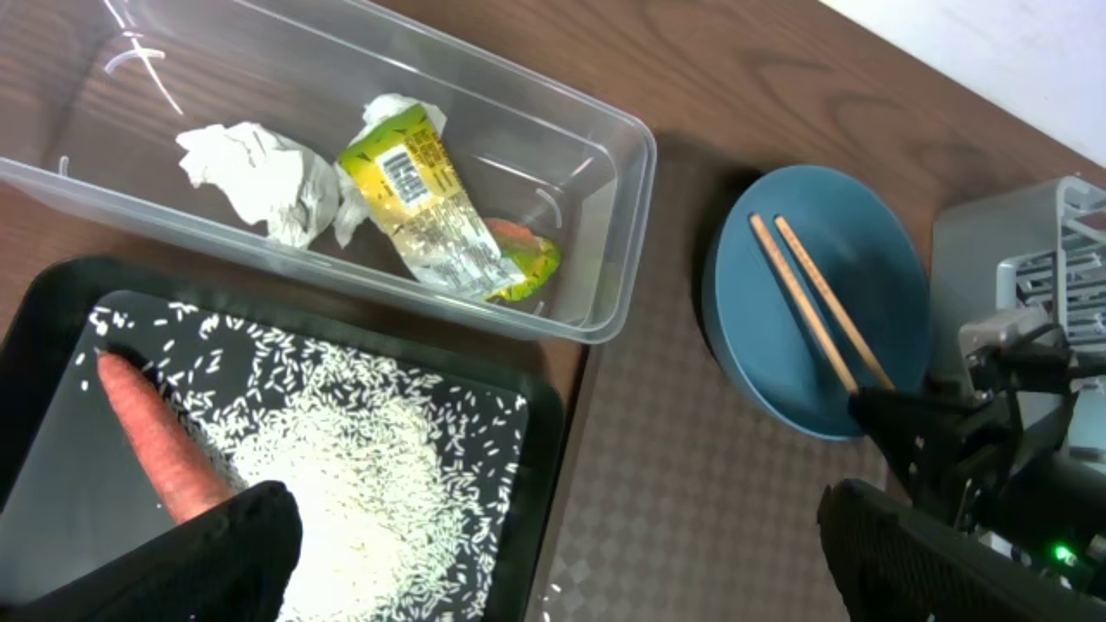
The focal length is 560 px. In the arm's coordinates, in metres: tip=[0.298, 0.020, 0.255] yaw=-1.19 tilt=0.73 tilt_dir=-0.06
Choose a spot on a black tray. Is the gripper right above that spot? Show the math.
Black tray: pixel (75, 284)
Spot straight below the gripper: (399, 444)
Offset right in the image ≈ -0.172 m
Offset up in the image ≈ 0.083 m
Image right, in the arm's axes = (cos(yaw), sin(yaw)) = (cos(-1.19), sin(-1.19)) = (0.372, -0.928)
Image up, in the arm's axes = (-sin(yaw), cos(yaw)) = (0.928, 0.372)
Move = offset right * image right + offset up * image up = -0.172 * (0.372, -0.928) + 0.083 * (0.928, 0.372) = (0.013, 0.190) m
Goal = tip + move = (0.298, 0.020) + (0.013, 0.190) = (0.311, 0.210) m
Distance to move = sqrt(0.013^2 + 0.190^2) = 0.190 m
Lined up (within 0.02 m)? 0.190 >= 0.02, so no
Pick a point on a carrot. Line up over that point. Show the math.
Carrot: pixel (190, 486)
Spot straight below the gripper: (399, 444)
Offset right in the image ≈ -0.104 m
Offset up in the image ≈ -0.020 m
Image right, in the arm's axes = (cos(yaw), sin(yaw)) = (cos(-1.19), sin(-1.19)) = (0.372, -0.928)
Image up, in the arm's axes = (-sin(yaw), cos(yaw)) = (0.928, 0.372)
Move = offset right * image right + offset up * image up = -0.104 * (0.372, -0.928) + (-0.020) * (0.928, 0.372) = (-0.057, 0.089) m
Goal = tip + move = (0.298, 0.020) + (-0.057, 0.089) = (0.241, 0.109) m
Distance to move = sqrt((-0.057)^2 + 0.089^2) = 0.106 m
Already lined up (within 0.02 m)? 0.106 >= 0.02, so no
